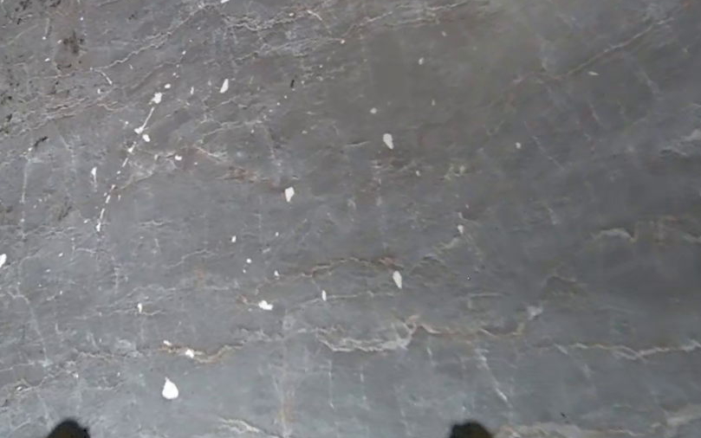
What's the range from the camera to the spot at pixel (675,70)? Answer in a sentence.
From where the picture was taken, the spot at pixel (675,70) is about 0.255 metres away.

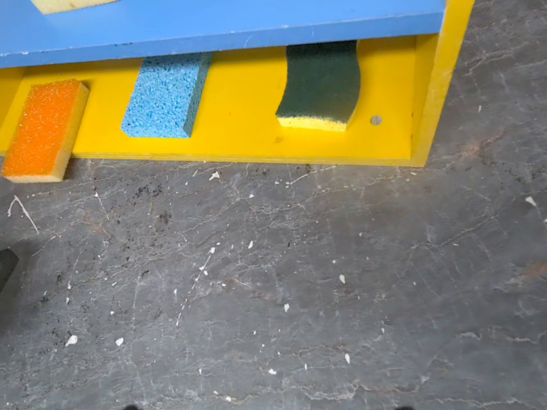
What's the range from the camera to the spot at pixel (83,292)? Answer in a sentence.
From where the picture was taken, the spot at pixel (83,292) is about 0.338 metres away.

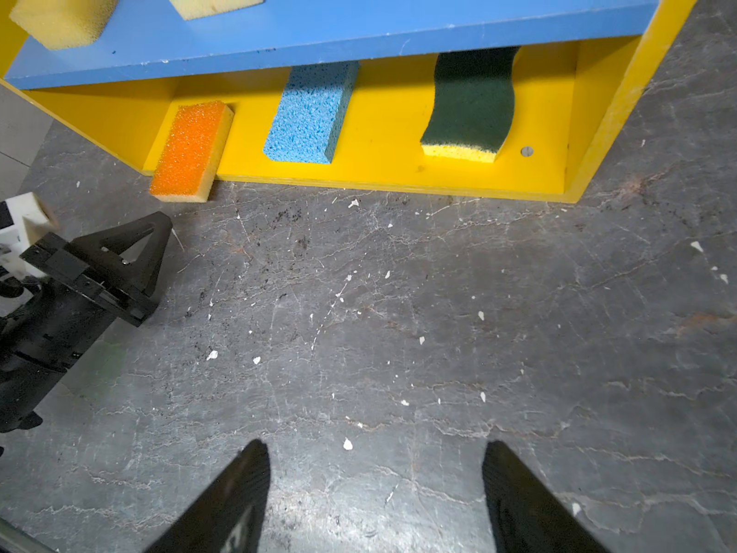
What's the range from the camera to the spot at pixel (288,231)? Answer in a sentence.
From where the picture was taken, the spot at pixel (288,231) is about 0.325 metres away.

